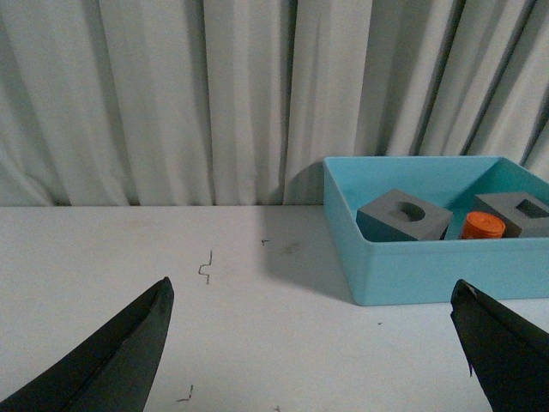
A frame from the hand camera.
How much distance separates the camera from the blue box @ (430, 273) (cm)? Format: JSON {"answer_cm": 39.0}
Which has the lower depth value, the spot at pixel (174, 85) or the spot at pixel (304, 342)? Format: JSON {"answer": "spot at pixel (304, 342)"}
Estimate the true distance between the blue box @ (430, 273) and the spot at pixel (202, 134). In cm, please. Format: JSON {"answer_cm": 37.8}
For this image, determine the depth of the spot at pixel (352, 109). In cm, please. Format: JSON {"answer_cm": 52.0}
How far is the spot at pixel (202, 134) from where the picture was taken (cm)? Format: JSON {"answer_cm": 53.8}
